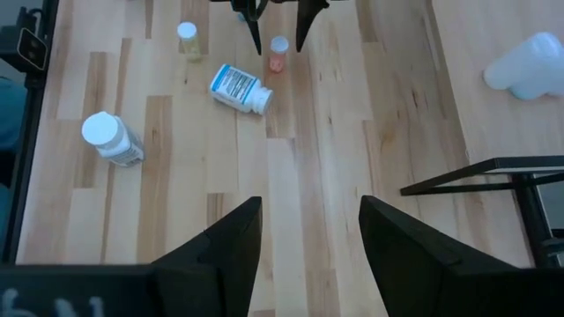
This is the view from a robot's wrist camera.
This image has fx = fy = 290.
Centering the tool tip on the white cap seen at <278, 43> calls for a sideways translation of 23 millimetres left.
The small pale bottle seen at <187, 30> is positioned to the gripper's left.
The lateral offset of the labelled white bottle seen at <116, 142> from the gripper fingertips is 213 millimetres left.
Moving straight along its axis, the tool tip reaches the level of the small pale bottle seen at <187, 30> after 340 millimetres.
